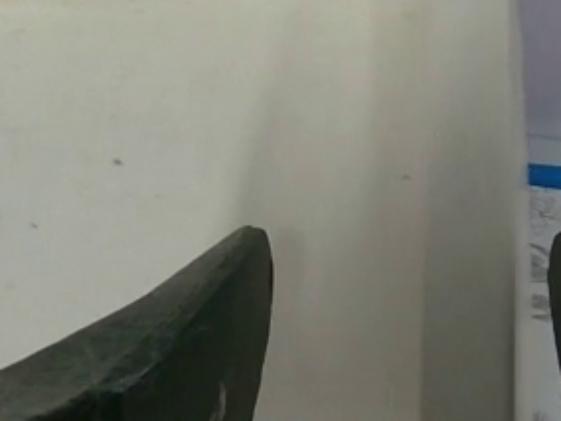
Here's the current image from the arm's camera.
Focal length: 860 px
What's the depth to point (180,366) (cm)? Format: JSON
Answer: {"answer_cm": 9.7}
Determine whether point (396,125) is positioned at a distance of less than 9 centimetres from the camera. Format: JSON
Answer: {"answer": false}
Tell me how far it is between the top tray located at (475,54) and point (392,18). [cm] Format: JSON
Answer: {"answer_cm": 3.9}
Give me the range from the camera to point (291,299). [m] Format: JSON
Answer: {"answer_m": 0.171}
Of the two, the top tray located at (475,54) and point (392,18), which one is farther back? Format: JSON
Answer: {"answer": "point (392,18)"}
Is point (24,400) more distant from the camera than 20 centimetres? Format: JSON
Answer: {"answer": false}
